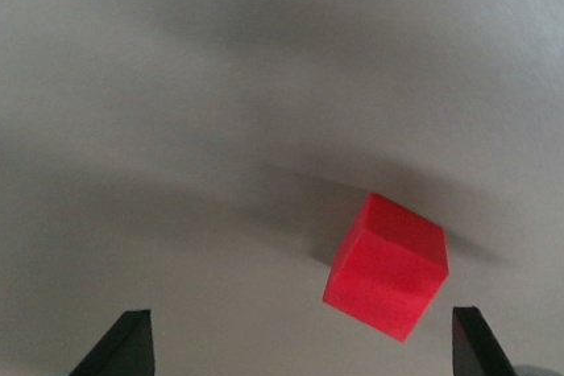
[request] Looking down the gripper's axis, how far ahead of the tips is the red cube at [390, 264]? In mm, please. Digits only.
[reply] 20
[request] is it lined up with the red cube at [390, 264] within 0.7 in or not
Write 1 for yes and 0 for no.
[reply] 0
